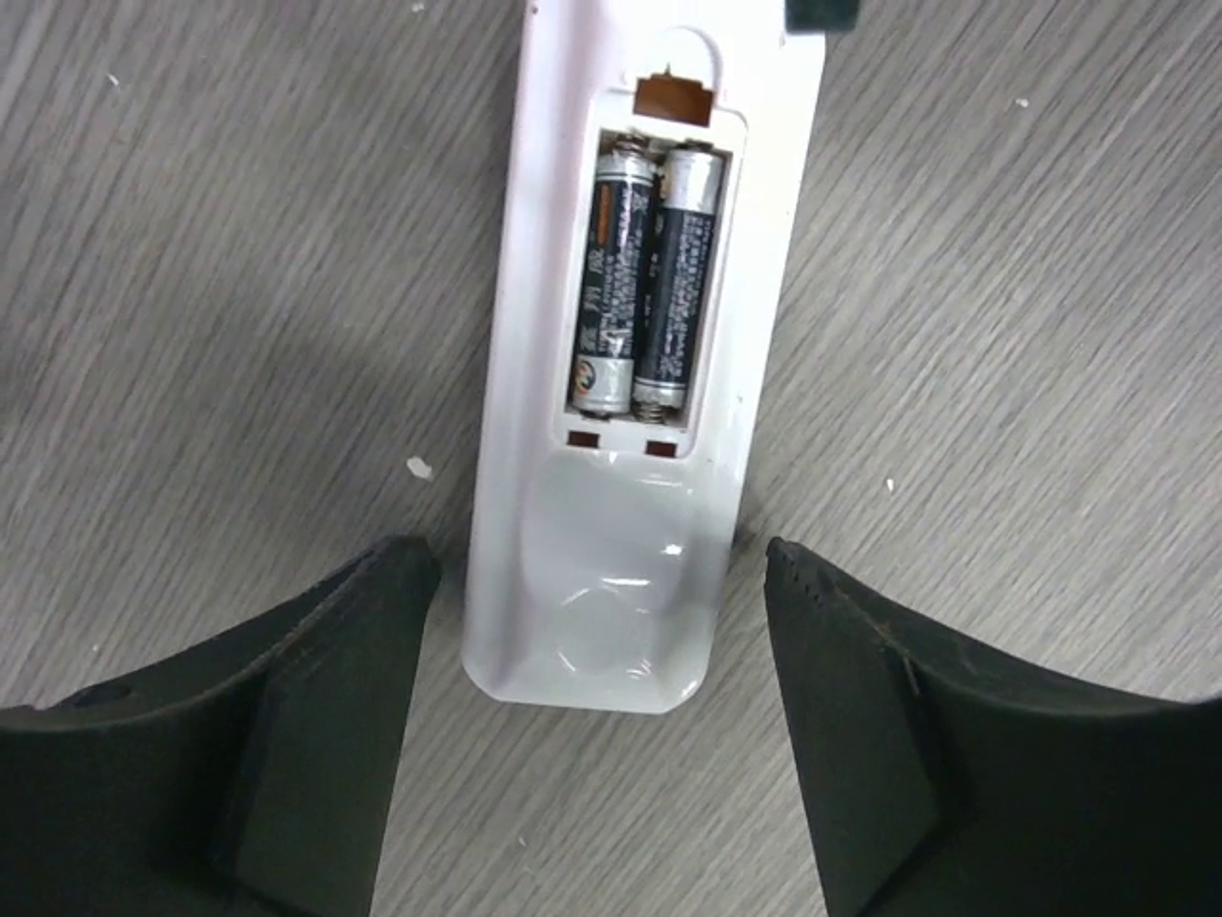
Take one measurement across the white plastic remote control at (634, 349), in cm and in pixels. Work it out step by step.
Real size ~ 4.8 cm
Opposite edges: (492, 334), (767, 363)
Size in the image = sqrt((767 - 492)**2 + (363 - 334)**2) = 277 px
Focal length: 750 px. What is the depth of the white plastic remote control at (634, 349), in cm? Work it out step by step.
Depth = focal length * real size / size in the image = 750 * 4.8 / 277 = 13.0 cm
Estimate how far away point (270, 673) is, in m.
0.082
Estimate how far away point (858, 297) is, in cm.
14.6
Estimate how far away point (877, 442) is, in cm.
15.4
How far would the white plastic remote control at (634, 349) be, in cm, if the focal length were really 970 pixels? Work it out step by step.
Depth = focal length * real size / size in the image = 970 * 4.8 / 277 = 16.8 cm
